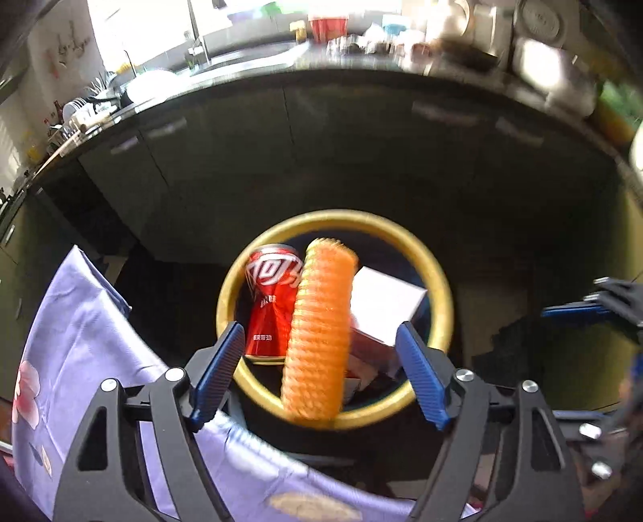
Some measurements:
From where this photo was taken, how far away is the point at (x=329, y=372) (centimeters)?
About 16.8 cm from the camera.

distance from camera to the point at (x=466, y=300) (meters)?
Estimated at 0.871 m.

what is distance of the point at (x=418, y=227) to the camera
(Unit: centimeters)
It's 65.9 cm away.

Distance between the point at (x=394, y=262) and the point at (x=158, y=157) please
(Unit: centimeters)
Estimated: 64.5 cm.

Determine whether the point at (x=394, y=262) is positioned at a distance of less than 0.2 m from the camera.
No

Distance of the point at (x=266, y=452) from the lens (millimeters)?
Depth: 121 mm.

